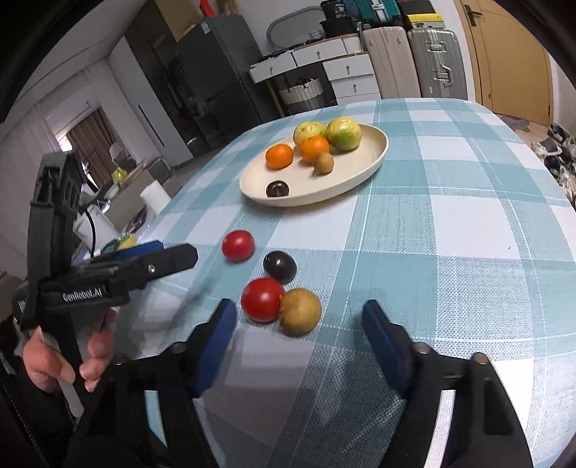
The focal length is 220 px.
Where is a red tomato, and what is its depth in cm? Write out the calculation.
Location: (238, 246)
Edges: (222, 254), (253, 238)
Size in pixels = sqrt((253 - 222)^2 + (254 - 238)^2) = 35 px
Physical size ≈ 3.3 cm
Distance = focal length * physical size / size in pixels = 220 * 3.3 / 35 = 20.7 cm
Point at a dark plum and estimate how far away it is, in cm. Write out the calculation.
Location: (280, 265)
Edges: (264, 257), (296, 275)
Size in pixels = sqrt((296 - 264)^2 + (275 - 257)^2) = 37 px
Physical size ≈ 2.8 cm
Distance = focal length * physical size / size in pixels = 220 * 2.8 / 37 = 16.6 cm
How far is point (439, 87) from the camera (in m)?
0.936
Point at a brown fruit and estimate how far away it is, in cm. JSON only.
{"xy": [301, 311], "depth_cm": 12.5}
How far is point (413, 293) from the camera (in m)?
0.130
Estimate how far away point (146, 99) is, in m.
1.880
